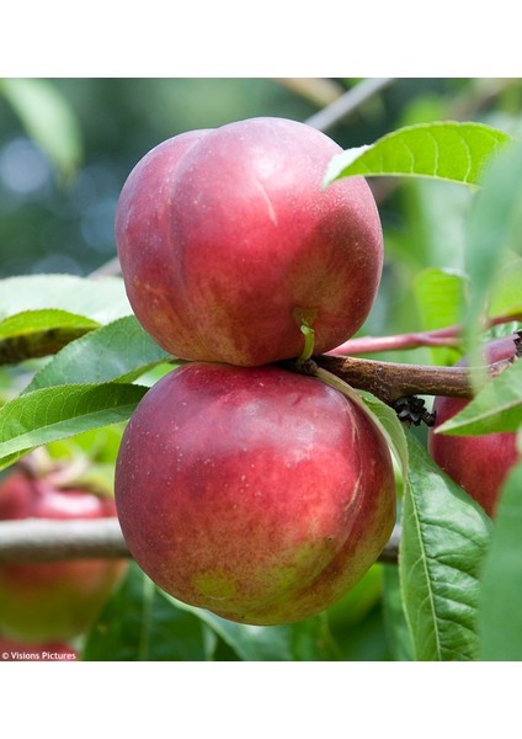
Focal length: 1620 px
How much distance lies between pixel column 496, row 203 and the green leaf at column 441, row 561, point to point, in cm? Tell me briefly.
=> Looks like 13.2 centimetres.
From this vantage point, how far off is the branch at column 408, row 377, in cm? Tell me briefly.
=> Estimated at 41.8 centimetres.
Estimate the camera's range to the nectarine at column 254, row 490. Give it in cm. Answer in a sentence.
=> Its depth is about 38.5 centimetres.
Let me check the distance from the branch at column 408, row 377 to the nectarine at column 254, row 490. Give it in cm. Tell me briefly.
=> Roughly 5.8 centimetres in a straight line.
Straight-line distance, pixel column 387, row 165 to pixel column 411, row 379, in cm? Answer in a sentence.
=> That's roughly 6.4 centimetres.
Depth of the green leaf at column 441, row 561 from the viewer, in cm? Tell me briefly.
=> Approximately 40.6 centimetres.
